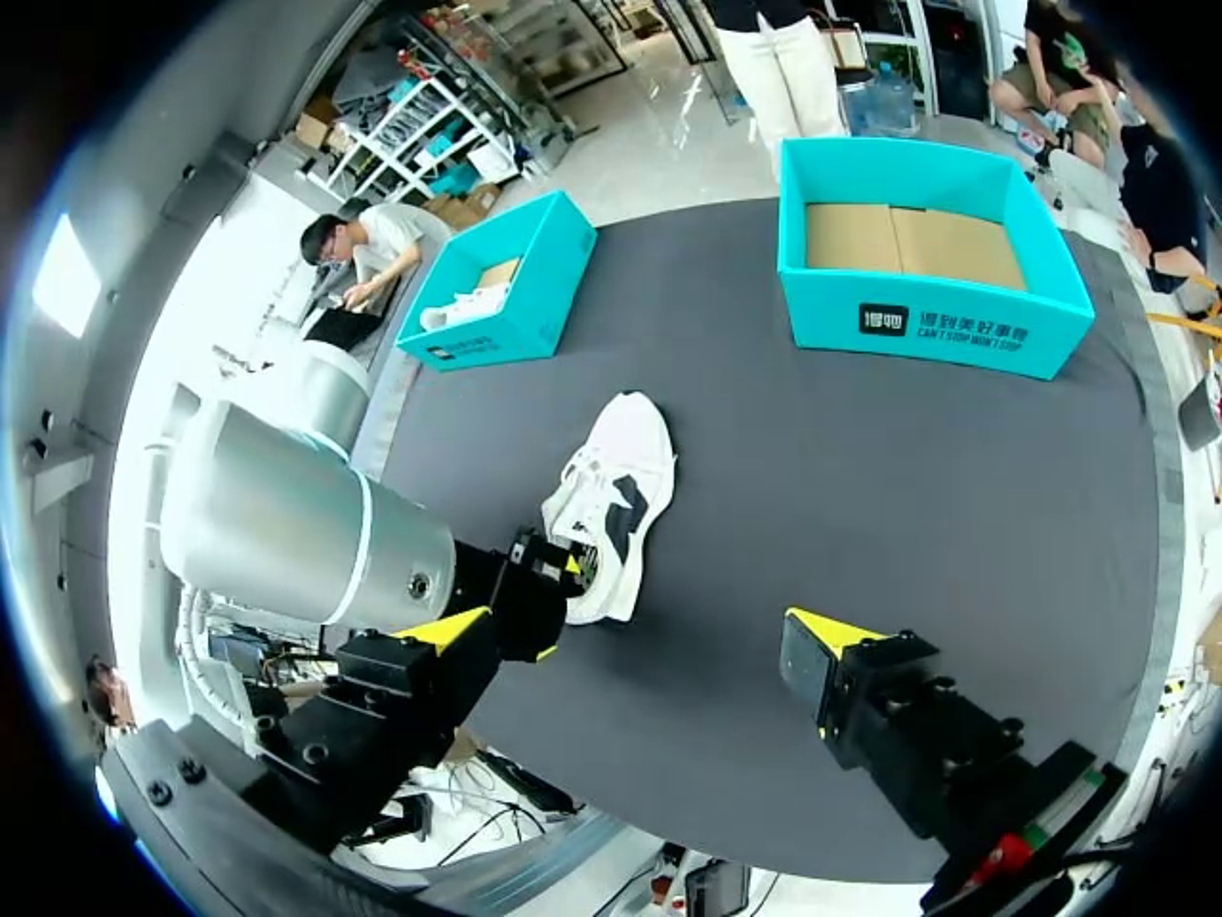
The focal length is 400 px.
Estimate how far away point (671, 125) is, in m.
2.140
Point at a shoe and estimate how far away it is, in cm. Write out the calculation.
Position in the image: (617, 482)
Endpoints: (567, 616), (643, 396)
Size in pixels = √((643 − 567)² + (616 − 396)²) = 233 px
Actual size ≈ 27.6 cm
Distance = focal length × actual size / size in pixels = 400 × 27.6 / 233 = 47.4 cm
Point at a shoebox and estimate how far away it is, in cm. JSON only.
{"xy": [537, 247], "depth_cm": 57.7}
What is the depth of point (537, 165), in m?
2.501
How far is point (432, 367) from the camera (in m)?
0.850
